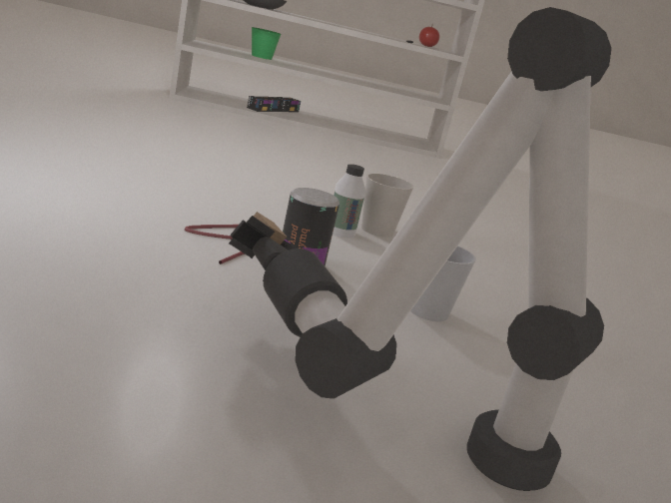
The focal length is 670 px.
### Quick one: depth of the cup at (x=384, y=204) in centimetres? Tell me briefly.
Maybe 118.9 cm.

### Quick one: depth of the can at (x=311, y=221) in centimetres? Tell me briefly.
Maybe 95.4 cm.

### Quick one: depth of the bottle at (x=349, y=201) in centimetres? Tell me briefly.
Maybe 114.5 cm.

### Quick one: depth of point (x=50, y=470) in centimetres? Tell me briefly.
Maybe 51.6 cm.

